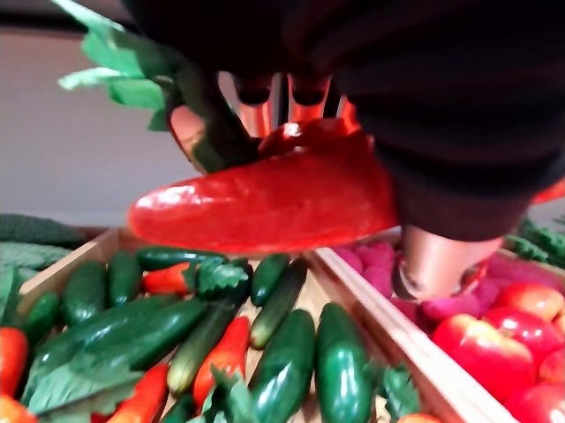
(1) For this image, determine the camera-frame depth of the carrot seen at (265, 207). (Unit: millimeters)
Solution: 91 millimeters
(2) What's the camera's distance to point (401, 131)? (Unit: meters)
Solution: 0.06 meters
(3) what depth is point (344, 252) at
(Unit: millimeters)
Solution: 471 millimeters
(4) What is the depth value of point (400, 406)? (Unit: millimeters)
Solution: 192 millimeters
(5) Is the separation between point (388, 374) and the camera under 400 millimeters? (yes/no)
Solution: yes
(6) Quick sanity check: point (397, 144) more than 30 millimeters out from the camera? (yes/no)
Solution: yes
